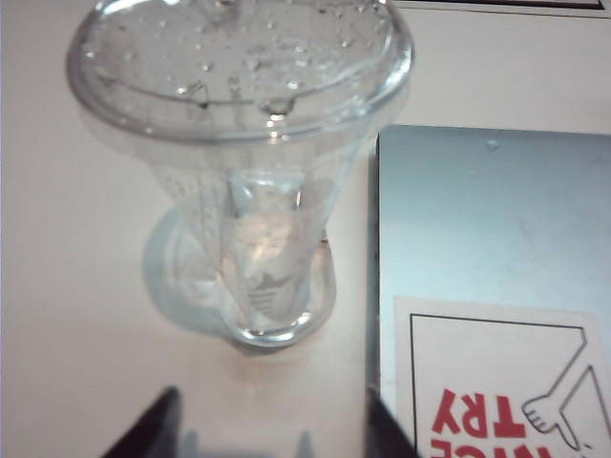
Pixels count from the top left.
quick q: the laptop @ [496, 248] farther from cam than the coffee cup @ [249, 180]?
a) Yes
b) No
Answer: a)
